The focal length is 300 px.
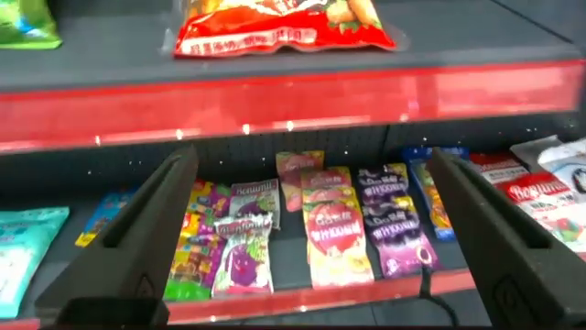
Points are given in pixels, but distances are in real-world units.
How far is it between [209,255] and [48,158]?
15.32 inches

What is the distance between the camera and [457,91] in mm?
218

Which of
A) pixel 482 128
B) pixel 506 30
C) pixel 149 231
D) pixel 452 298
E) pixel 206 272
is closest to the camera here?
pixel 149 231

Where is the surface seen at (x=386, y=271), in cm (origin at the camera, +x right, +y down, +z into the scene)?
(16.9, 17.8, 53.1)

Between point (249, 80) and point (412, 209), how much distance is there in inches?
19.76

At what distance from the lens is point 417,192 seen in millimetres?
634

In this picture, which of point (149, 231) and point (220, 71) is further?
point (220, 71)

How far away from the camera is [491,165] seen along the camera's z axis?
69.6cm

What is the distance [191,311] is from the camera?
0.503 metres

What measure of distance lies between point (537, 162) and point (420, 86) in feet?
2.126

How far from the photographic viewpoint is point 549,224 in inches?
22.88

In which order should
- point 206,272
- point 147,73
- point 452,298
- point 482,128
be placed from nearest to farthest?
point 147,73 < point 206,272 < point 482,128 < point 452,298

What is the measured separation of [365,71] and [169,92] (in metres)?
0.137

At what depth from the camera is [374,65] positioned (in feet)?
0.689

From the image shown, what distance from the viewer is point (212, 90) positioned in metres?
0.209

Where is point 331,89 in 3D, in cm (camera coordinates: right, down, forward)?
(2.9, -5.8, 21.2)

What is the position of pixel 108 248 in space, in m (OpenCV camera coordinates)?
(-0.047, 0.020, 0.077)

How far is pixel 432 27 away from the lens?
0.265 meters

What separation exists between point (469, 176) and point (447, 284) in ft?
1.753

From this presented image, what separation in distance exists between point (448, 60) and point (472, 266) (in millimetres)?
171

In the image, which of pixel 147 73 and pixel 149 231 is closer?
pixel 149 231

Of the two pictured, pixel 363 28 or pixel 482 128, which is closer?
pixel 363 28

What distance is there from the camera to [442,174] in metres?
0.114
